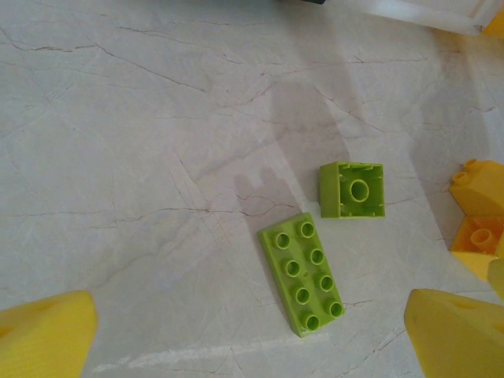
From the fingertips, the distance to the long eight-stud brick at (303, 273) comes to 9 cm.
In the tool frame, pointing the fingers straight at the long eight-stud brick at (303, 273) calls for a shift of 3 cm right and 5 cm down.
